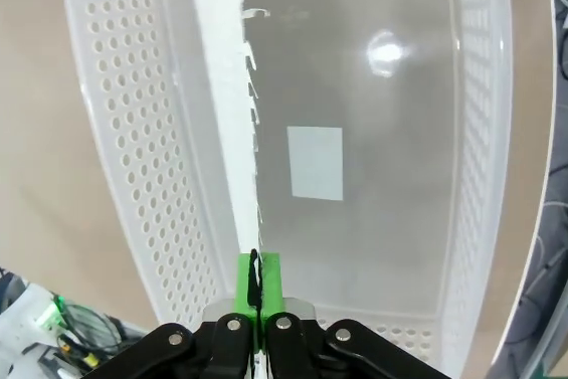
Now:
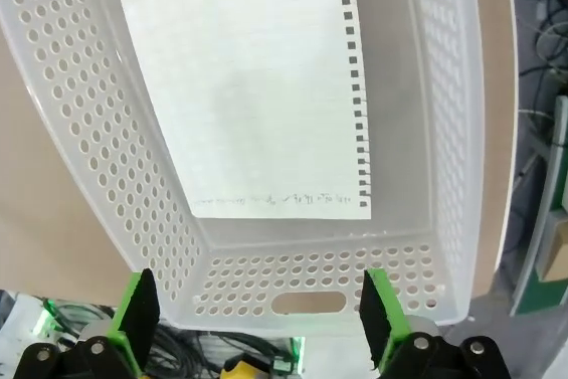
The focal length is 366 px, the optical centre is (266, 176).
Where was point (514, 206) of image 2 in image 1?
[532, 297]
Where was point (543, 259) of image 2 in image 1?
[551, 354]
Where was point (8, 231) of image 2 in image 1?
[39, 225]
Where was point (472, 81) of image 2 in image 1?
[492, 194]
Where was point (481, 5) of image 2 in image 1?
[521, 112]
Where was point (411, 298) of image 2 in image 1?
hidden
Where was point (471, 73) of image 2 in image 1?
[492, 186]
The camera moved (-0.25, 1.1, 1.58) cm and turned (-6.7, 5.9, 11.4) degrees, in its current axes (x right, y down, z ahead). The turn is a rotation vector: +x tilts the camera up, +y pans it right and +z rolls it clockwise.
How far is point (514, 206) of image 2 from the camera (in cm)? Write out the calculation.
Match in image 1: (532, 297)
Lens distortion: too large to triangulate
Depth by eye ≈ 110.6 cm
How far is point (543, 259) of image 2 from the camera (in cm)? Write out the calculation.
Match in image 1: (551, 354)
Lens distortion: too large to triangulate
Depth by eye ≈ 103.3 cm
